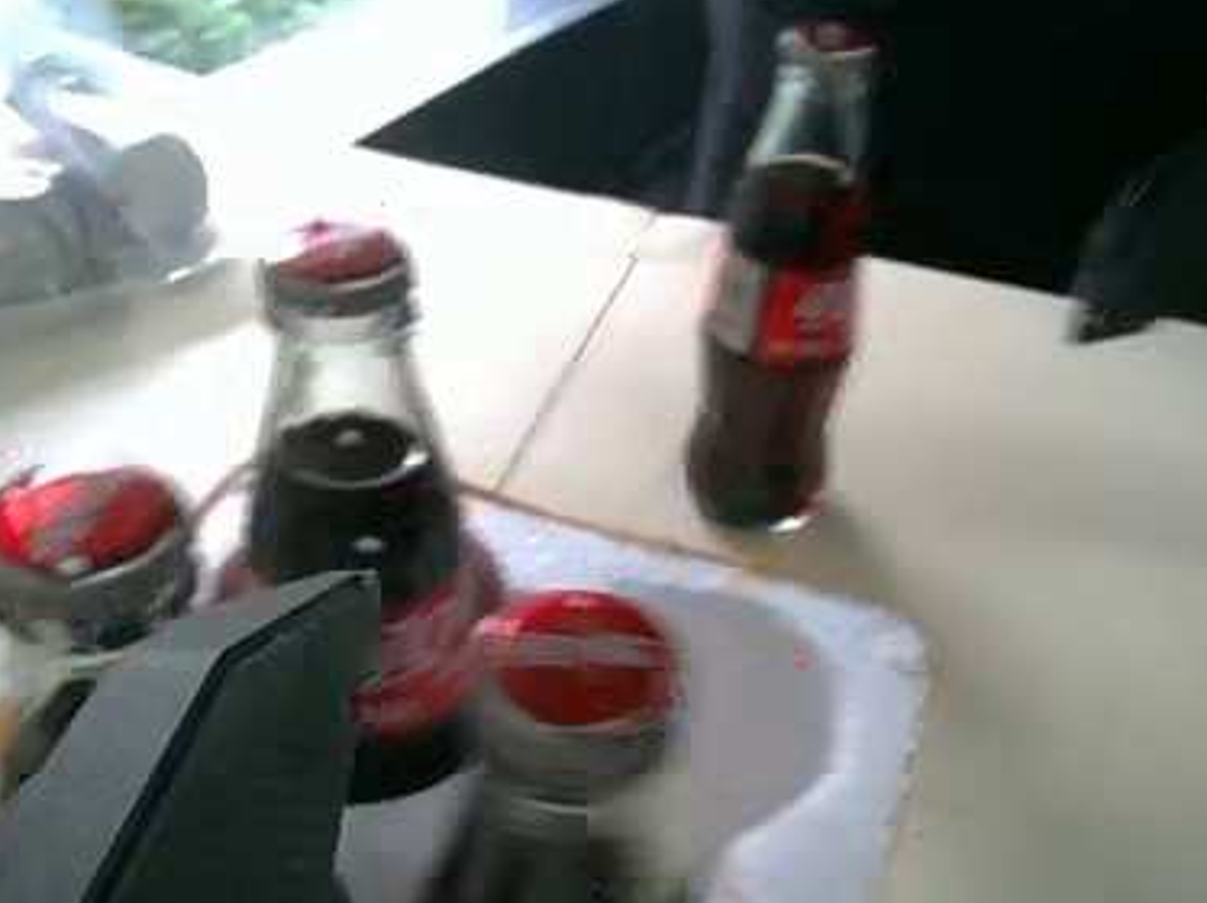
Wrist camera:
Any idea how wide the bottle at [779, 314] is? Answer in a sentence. The real width of the bottle at [779, 314] is roughly 47 mm.
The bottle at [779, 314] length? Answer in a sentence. A ruler laid along the bottle at [779, 314] would read about 172 mm.
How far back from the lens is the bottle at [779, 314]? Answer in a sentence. Measured from the camera, the bottle at [779, 314] is 421 mm away.
